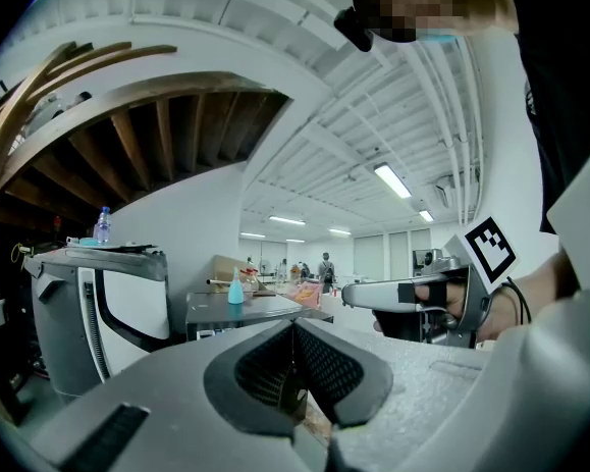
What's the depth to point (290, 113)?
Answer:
1.21 m.
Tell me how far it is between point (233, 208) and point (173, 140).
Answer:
1.20 m.
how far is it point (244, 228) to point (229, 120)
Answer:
4.40 m.
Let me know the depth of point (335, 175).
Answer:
2.68 m.
